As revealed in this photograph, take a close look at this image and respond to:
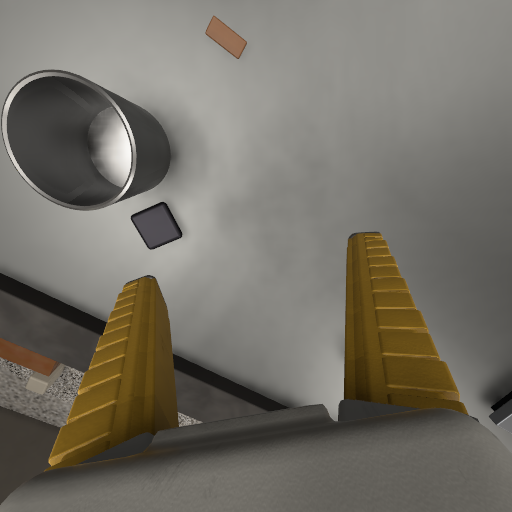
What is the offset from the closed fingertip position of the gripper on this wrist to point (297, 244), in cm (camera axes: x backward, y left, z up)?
(-14.1, -5.1, 2.5)

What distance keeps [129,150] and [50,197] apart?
9.9cm

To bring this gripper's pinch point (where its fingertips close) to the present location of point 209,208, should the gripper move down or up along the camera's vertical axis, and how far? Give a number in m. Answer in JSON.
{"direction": "up", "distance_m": 0.065}

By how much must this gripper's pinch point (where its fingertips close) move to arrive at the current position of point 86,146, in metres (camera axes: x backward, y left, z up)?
(-0.090, 0.169, 0.122)

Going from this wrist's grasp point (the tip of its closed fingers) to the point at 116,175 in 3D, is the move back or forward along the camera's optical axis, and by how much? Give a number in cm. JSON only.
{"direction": "forward", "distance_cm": 10.3}

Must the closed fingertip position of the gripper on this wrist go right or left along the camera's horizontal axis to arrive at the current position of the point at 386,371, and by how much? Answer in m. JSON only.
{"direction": "right", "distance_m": 0.033}

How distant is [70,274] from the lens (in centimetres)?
31.7

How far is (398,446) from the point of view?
1.50 inches

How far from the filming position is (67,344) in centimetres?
32.4

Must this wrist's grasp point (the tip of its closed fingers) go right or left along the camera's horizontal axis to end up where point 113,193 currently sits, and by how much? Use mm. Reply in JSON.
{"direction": "left", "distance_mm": 136}

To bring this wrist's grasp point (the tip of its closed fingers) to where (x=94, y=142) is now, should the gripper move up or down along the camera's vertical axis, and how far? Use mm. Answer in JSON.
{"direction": "up", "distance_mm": 126}

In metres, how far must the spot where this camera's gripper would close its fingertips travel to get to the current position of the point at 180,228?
0.163

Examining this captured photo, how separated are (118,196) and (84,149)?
0.369 ft

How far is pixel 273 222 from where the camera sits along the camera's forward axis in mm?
298

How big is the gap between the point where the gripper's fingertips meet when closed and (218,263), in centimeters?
15.4

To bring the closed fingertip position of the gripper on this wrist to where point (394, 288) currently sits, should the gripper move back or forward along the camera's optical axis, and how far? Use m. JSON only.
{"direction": "back", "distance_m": 0.075}

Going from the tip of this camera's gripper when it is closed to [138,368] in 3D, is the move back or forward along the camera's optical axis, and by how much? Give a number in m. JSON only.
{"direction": "back", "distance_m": 0.084}

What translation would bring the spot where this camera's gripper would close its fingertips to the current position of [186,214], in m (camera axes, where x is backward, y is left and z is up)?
(-0.125, 0.078, 0.059)

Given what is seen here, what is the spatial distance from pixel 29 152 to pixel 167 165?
10.7 cm

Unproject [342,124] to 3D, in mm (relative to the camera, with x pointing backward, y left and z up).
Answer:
(-263, -89, 135)
